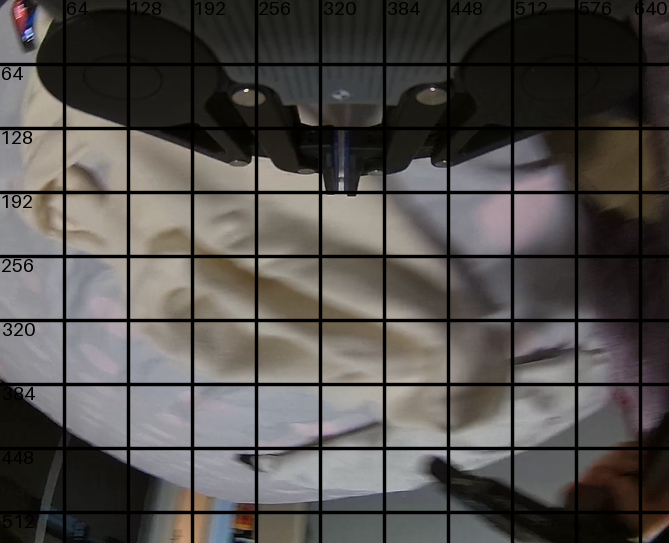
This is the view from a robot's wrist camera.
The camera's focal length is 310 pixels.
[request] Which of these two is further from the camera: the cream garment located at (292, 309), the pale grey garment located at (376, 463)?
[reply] the pale grey garment
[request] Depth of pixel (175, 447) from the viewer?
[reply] 60.2cm
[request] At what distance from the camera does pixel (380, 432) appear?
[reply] 37.6cm
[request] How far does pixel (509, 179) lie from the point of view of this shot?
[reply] 18.6cm
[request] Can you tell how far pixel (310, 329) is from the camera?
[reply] 20.0cm
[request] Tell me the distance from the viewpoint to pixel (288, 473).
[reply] 47.9cm
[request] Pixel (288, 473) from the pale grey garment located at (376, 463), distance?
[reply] 19.9cm
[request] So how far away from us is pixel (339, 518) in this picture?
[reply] 151.9cm
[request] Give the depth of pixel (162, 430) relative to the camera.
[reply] 52.2cm
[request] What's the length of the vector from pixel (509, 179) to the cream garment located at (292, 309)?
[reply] 17.0cm
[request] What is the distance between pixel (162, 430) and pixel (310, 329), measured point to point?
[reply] 58.2cm
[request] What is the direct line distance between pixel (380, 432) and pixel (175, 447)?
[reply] 56.8cm
